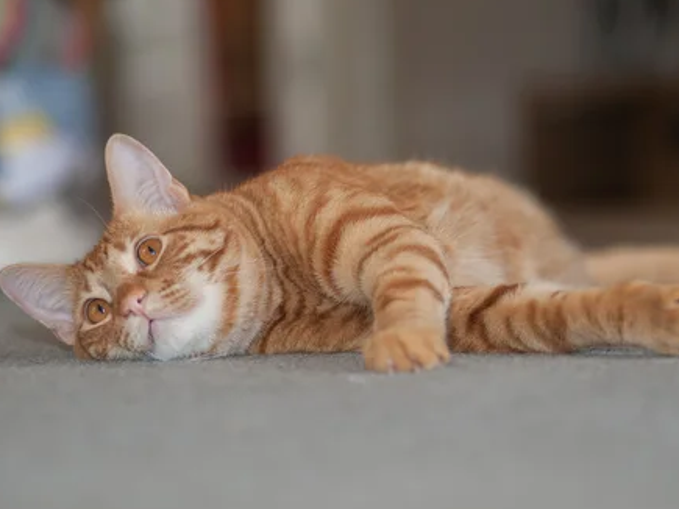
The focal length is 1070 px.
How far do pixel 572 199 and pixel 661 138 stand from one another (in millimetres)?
711

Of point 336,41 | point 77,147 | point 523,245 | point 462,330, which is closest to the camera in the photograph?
point 462,330

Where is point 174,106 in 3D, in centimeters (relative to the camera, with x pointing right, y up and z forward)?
(-97, 86, 631)

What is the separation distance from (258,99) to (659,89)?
2658 millimetres

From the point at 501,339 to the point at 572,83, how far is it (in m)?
5.98

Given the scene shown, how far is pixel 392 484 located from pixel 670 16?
7.29 meters

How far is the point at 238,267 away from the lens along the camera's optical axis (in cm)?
166

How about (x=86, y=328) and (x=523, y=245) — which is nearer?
(x=86, y=328)

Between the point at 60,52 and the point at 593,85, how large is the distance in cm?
358

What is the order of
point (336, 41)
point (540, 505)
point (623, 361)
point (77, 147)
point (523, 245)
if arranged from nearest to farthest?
point (540, 505), point (623, 361), point (523, 245), point (77, 147), point (336, 41)

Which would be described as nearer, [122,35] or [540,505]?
[540,505]

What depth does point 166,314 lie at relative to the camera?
157cm

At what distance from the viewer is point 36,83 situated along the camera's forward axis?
5.34 metres

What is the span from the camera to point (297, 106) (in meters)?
6.77

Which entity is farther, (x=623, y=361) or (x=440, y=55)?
(x=440, y=55)

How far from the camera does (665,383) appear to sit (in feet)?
3.76

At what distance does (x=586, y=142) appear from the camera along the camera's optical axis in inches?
305

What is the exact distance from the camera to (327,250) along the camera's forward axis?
164 cm

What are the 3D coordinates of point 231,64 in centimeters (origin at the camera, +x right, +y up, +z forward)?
(-71, 125, 713)

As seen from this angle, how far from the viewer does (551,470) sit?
2.82 feet

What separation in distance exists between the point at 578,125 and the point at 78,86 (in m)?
3.76

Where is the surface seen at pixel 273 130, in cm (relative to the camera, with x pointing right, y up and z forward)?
(-42, 79, 685)

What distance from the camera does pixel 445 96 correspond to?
775cm
